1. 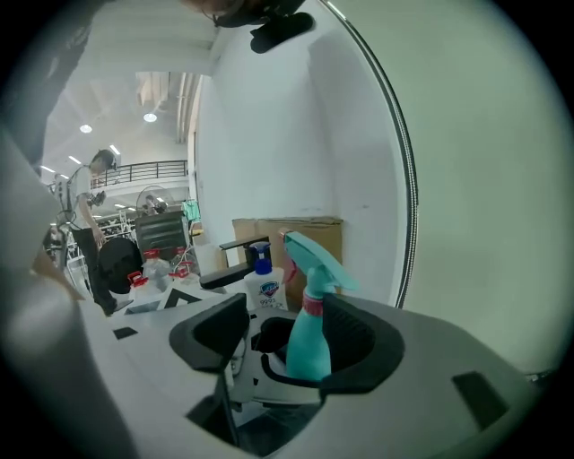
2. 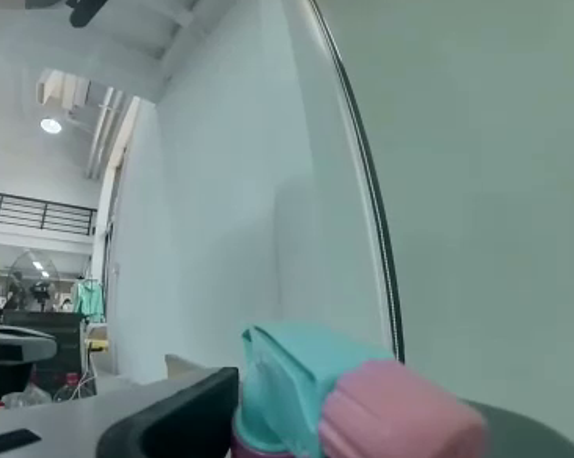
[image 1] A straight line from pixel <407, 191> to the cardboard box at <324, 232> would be 153 millimeters long.
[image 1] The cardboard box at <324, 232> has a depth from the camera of 250 millimeters.
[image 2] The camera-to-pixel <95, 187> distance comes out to 5119 millimeters.
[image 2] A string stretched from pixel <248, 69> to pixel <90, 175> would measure 6704 millimeters.
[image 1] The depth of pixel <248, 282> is 223 millimeters.
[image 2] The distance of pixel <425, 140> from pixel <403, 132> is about 59 millimeters.
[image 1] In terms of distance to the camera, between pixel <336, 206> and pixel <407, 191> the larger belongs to pixel <336, 206>.
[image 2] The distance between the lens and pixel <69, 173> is 4683 millimeters.
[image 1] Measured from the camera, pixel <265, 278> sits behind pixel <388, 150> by 81 millimeters.
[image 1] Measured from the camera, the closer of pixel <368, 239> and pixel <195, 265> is pixel <368, 239>.
